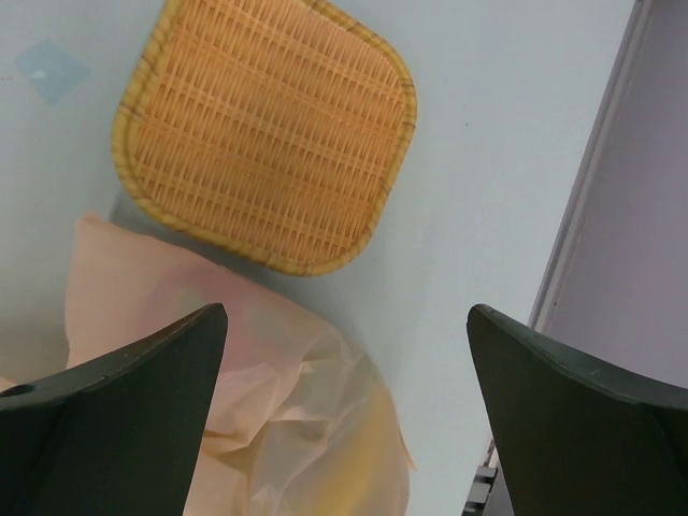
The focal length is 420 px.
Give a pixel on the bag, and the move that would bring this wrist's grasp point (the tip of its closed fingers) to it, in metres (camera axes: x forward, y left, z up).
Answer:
(269, 419), offset (0.074, 0.037, -0.069)

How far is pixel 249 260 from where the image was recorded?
0.316 meters

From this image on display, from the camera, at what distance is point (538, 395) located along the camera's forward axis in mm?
93

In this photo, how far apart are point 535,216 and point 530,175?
4.2 centimetres

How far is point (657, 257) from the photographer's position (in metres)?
0.411

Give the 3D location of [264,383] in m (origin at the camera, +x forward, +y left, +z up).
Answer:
(0.221, 0.040, -0.066)

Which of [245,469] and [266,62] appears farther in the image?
[266,62]

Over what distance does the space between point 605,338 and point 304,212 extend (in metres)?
0.342

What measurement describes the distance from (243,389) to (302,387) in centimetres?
3.2

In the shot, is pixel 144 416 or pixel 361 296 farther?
pixel 361 296

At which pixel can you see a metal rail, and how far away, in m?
(585, 215), 0.471 m

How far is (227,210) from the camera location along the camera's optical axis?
310 mm

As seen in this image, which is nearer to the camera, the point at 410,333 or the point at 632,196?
the point at 410,333

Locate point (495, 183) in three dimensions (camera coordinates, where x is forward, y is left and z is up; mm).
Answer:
(405, -148, 71)

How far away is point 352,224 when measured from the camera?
0.339 m

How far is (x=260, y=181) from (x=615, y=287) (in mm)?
380

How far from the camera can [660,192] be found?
0.426m

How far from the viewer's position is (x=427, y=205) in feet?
1.249

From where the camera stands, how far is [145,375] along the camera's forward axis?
0.092m
